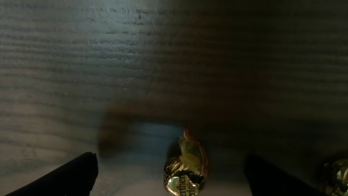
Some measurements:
* **the gold-wrapped candy at x=185, y=167 distance from viewpoint:** 8 centimetres.
* **the point at x=341, y=76 distance to camera:** 7 centimetres.
* **the point at x=72, y=42 distance from viewpoint:** 8 centimetres.
* **the point at x=341, y=122 observed depth:** 8 centimetres.
